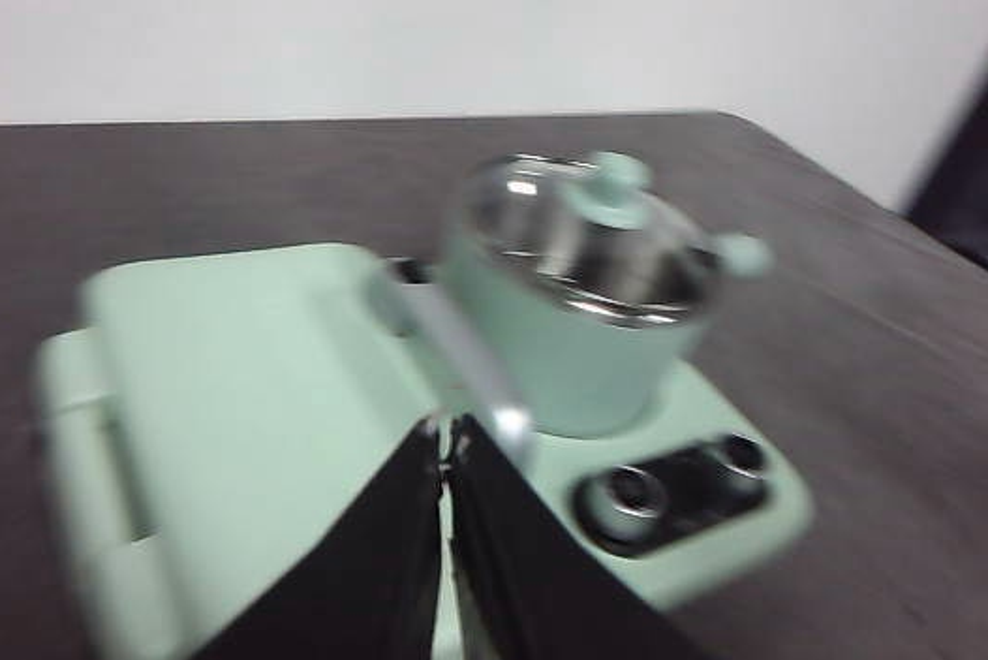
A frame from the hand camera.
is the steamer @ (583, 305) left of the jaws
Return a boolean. False
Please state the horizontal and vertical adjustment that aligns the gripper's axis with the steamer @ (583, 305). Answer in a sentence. The in-plane displacement from the gripper axis to the steamer @ (583, 305) amounts to 6.7 centimeters right and 10.7 centimeters down.
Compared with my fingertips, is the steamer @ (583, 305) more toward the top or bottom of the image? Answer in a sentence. The steamer @ (583, 305) is closer to the top edge than the fingertips.
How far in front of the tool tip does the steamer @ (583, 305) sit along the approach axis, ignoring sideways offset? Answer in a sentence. Counting only the direction the gripper points, the steamer @ (583, 305) is ahead of the jaw tips by 27.9 centimeters.
